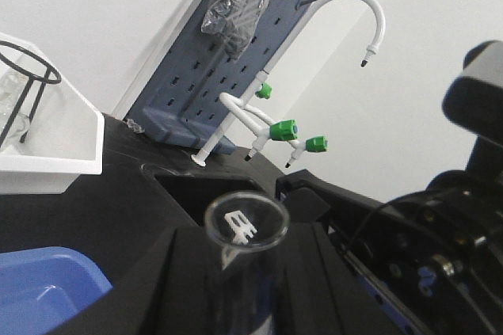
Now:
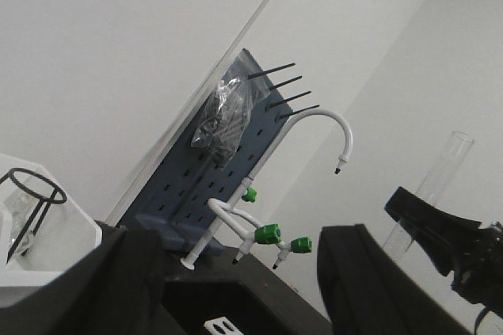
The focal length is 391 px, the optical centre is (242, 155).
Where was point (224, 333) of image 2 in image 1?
[239, 225]
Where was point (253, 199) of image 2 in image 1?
[267, 96]
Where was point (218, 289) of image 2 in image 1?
[229, 185]
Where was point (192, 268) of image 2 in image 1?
[204, 164]
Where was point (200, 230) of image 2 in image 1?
[211, 128]
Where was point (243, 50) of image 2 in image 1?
out of view
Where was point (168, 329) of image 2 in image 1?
[180, 221]
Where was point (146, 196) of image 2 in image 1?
[153, 89]
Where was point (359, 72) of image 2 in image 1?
out of view
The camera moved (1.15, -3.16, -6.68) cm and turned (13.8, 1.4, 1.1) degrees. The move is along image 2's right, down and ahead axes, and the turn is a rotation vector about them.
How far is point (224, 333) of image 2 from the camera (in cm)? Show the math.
In image 1: (239, 225)
Lens distortion: small
With the camera's turn undone = (239, 225) rotated by (-13.8, -1.4, -1.1) degrees = (231, 329)
Shift in x = 231 − 224 = 7 px, too small to triangulate
Depth ≈ 57.3 cm
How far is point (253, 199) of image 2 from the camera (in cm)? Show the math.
In image 1: (267, 96)
Lens distortion: small
With the camera's turn undone = (267, 96) rotated by (-13.8, -1.4, -1.1) degrees = (257, 190)
Shift in y = 190 − 199 = -9 px, too small to triangulate
Depth ≈ 106.6 cm
